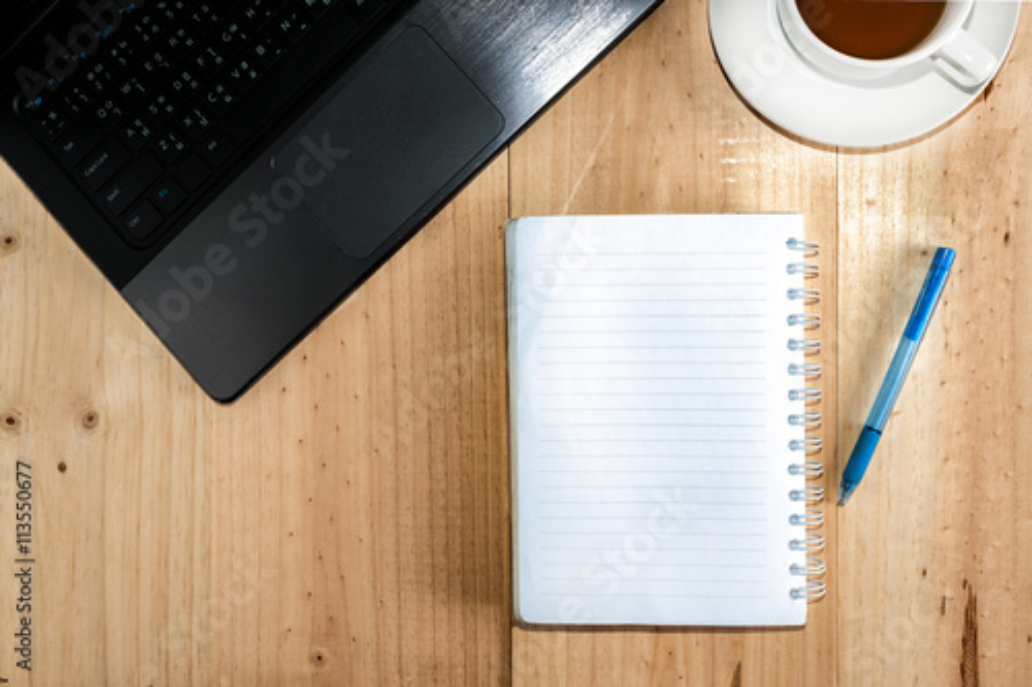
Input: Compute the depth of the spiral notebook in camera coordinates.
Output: 68.2 cm
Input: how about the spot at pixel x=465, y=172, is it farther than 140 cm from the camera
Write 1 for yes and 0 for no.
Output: 0
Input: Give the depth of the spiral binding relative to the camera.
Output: 68.7 cm
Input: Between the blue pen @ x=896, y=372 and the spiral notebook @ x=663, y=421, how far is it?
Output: 12.1 cm
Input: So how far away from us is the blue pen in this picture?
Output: 67.8 cm
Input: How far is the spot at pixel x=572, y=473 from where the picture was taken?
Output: 68.3 cm
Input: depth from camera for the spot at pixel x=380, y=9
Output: 67.7 cm
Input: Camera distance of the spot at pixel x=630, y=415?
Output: 68.3 cm
